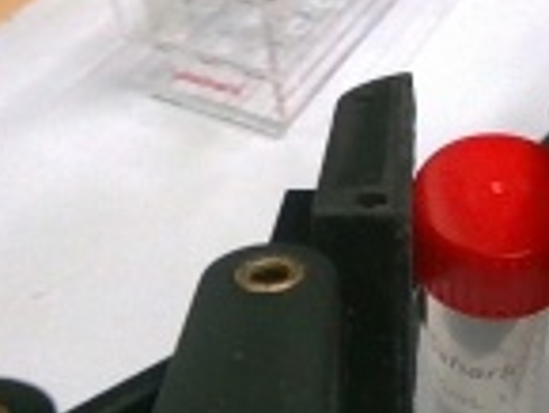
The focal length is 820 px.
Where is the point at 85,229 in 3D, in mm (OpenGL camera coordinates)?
(-72, -8, -344)

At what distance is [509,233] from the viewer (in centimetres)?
8.1

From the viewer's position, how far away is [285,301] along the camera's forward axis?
0.068m

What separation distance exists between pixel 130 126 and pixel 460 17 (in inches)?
6.79

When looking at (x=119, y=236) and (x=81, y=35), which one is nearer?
(x=119, y=236)

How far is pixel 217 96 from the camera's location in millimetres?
380

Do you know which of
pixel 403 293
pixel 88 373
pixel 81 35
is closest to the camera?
pixel 403 293

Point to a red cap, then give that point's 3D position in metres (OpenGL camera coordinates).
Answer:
[494, 229], at (0.022, -0.002, -0.081)

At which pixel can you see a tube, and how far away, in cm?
[486,289], 8.2 cm

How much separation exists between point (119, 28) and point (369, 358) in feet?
1.273

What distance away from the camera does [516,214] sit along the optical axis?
82 mm

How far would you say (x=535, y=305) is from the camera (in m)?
0.084

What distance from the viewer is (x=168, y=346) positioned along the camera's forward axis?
0.986ft

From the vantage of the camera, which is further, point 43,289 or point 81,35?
point 81,35

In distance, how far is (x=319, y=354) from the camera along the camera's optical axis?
0.062m

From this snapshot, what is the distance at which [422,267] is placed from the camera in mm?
86

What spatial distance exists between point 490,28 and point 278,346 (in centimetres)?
37.0

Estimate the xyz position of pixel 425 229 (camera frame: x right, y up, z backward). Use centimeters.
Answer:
(1.6, -0.2, -8.4)

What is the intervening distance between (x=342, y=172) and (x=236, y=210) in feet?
0.849
